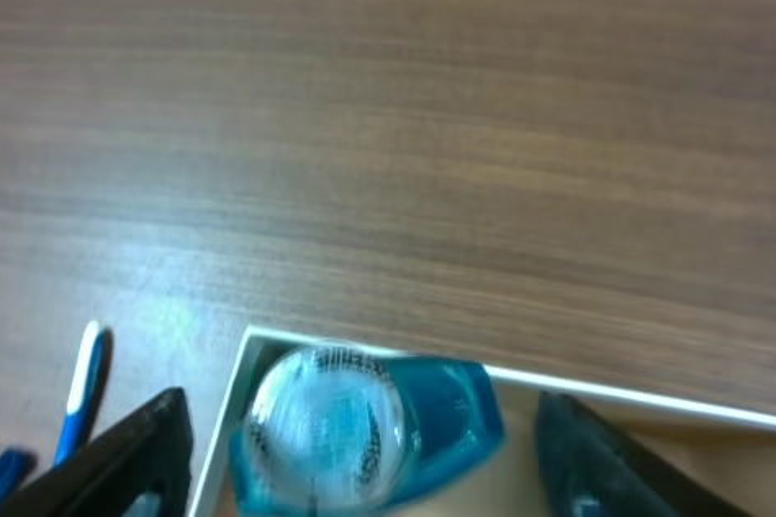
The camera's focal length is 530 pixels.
From the camera's view, to catch the toothbrush at (89, 386) before it topples sideways into the bottle at (367, 426), put the support on its right or left side? Answer in JSON.
=> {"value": "right"}
For a narrow frame that holds only half the photo, right or left, which half should go in so the toothbrush at (89, 386) is excluded? Answer in JSON.
=> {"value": "right"}
